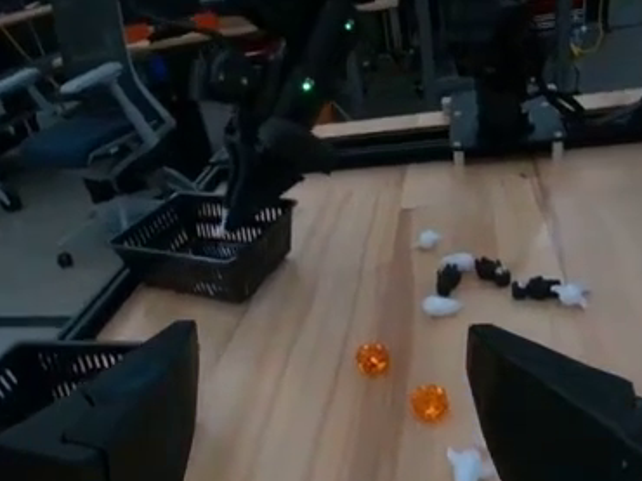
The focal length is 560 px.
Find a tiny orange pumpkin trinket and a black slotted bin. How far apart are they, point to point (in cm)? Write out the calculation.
Tiny orange pumpkin trinket: pixel (431, 396), depth ≈ 34.7 cm
Black slotted bin: pixel (195, 259), depth ≈ 47.7 cm
Difference across the image ≈ 19.1 cm
Depth difference = 47.7 − 34.7 = 13.0 cm
Straight-line distance = √(difference across the image² + depth difference²) = √(19.1² + 13.0²) = 23.1 cm
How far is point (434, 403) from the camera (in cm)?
34.4
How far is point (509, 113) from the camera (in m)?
0.625
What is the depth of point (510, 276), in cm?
45.1
